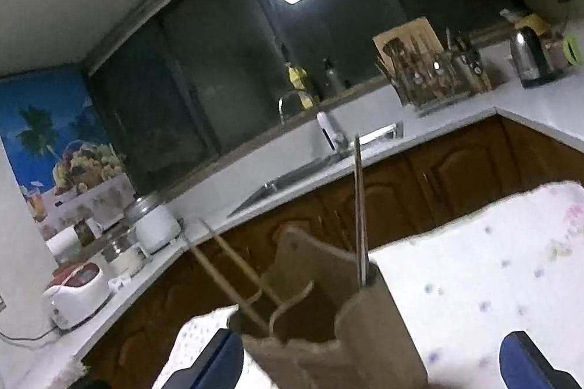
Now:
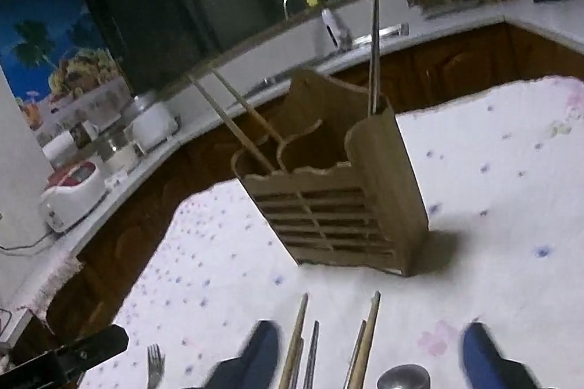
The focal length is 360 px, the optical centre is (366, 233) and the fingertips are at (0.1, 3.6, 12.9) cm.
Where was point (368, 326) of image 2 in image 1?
out of view
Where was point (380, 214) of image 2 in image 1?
[376, 386]
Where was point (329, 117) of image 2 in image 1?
[320, 278]
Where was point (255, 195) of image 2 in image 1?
[252, 353]
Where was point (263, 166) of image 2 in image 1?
[258, 326]
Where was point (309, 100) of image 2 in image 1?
[300, 263]
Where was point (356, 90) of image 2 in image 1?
[344, 258]
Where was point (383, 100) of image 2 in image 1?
[373, 267]
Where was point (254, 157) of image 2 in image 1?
[248, 317]
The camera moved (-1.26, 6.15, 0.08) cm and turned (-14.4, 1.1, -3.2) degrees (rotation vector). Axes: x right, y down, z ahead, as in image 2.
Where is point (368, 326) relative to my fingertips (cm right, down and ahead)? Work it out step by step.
Match in image 1: out of view, so can't triangulate
Estimated depth ≈ 27.2 cm
Right of the camera ≈ 0.1 cm
Down from the camera ≈ 7.2 cm
Offset = (right, down, depth) - fingertips = (0.1, 7.2, 27.2) - (0.1, 3.6, 12.9) = (0.0, 3.6, 14.3) cm
Between the fingers? no
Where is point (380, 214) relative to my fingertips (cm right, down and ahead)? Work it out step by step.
Match in image 1: (376, 386)
Lens distortion: too large to triangulate
Estimated depth ≈ 26.6 cm
Right of the camera = (x - centre x) · depth / focal length = (380 - 366) · 26.6 / 360 = 1.0 cm
Down from the camera = (y - centre y) · depth / focal length = (214 - 233) · 26.6 / 360 = -1.4 cm
Offset = (right, down, depth) - fingertips = (1.0, -1.4, 26.6) - (0.1, 3.6, 12.9) = (0.9, -5.0, 13.7) cm
Between the fingers? no
